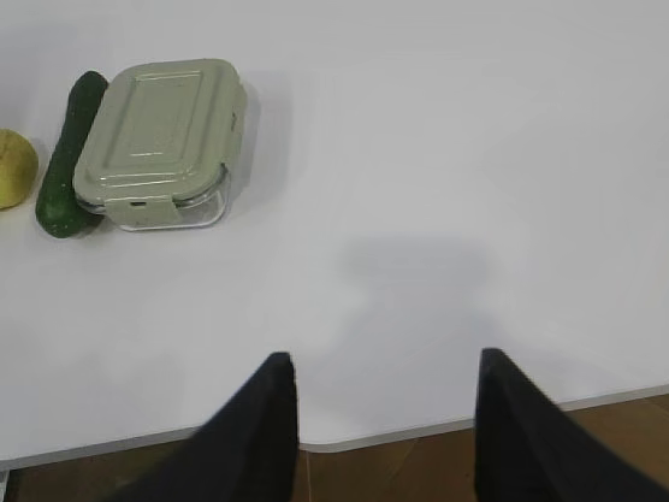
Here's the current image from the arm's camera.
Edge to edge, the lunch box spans 10.9 cm.
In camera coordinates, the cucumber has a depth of 43.5 cm.
